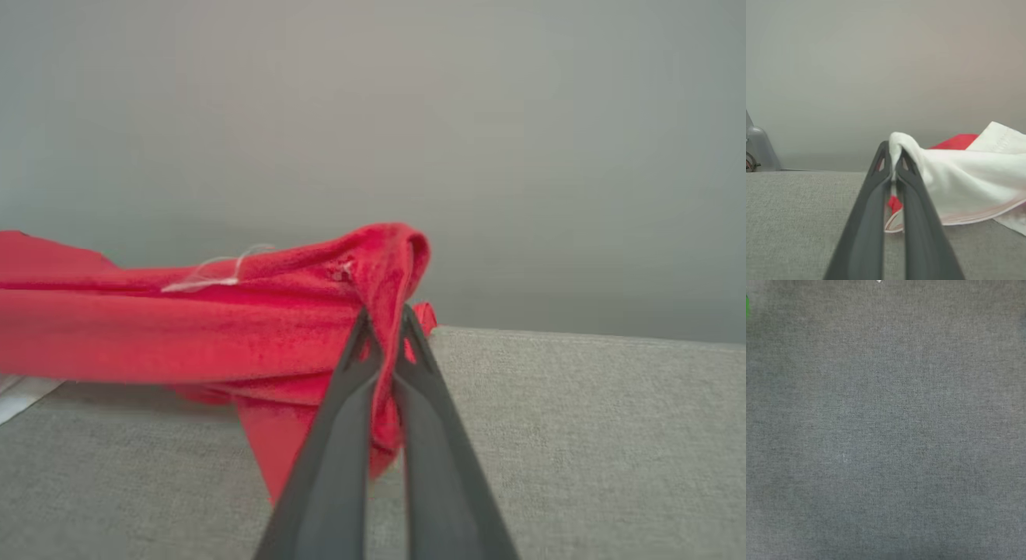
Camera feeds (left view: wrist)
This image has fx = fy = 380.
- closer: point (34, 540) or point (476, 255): point (34, 540)
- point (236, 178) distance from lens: 14.7 inches
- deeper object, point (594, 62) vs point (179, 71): point (179, 71)
